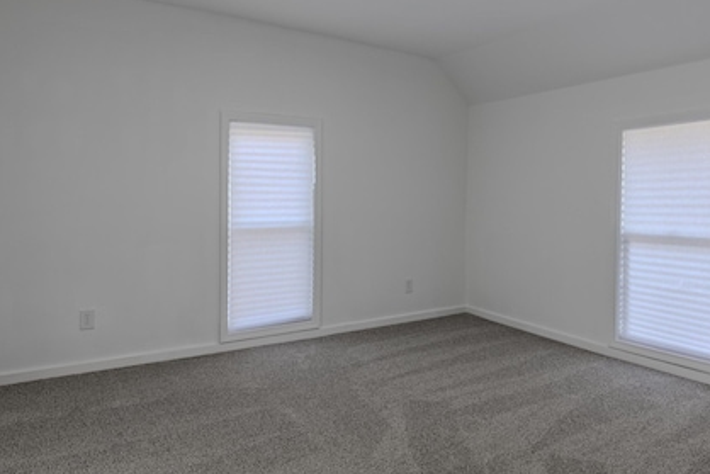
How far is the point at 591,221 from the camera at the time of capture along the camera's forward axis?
4172 mm

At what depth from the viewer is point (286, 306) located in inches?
172

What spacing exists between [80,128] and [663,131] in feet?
13.7

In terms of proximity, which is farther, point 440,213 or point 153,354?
point 440,213

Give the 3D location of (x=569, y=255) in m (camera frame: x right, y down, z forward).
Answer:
(1.87, 0.15, 4.37)

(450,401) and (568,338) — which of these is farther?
(568,338)

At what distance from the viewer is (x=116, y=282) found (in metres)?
3.67

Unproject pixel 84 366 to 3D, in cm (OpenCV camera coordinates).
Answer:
(-187, 88, 360)

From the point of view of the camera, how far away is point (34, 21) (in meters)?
3.26

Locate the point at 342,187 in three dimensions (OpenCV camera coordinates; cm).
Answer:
(-11, -46, 456)

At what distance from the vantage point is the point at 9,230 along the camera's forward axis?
3319mm

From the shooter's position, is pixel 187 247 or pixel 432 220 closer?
pixel 187 247

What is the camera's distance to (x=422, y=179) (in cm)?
505

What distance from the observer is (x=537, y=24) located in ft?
12.4

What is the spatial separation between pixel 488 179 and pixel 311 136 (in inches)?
75.2

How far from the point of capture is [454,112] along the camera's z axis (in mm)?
5200

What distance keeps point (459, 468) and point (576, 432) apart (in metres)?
0.78

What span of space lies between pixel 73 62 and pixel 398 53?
276 cm

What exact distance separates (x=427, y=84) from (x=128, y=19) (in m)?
2.76

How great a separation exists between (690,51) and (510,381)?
8.47 feet

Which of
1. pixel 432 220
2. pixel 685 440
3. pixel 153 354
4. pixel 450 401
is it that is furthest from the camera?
pixel 432 220

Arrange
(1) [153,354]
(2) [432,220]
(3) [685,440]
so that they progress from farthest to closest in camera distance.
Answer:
(2) [432,220], (1) [153,354], (3) [685,440]

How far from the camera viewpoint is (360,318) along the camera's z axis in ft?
15.7
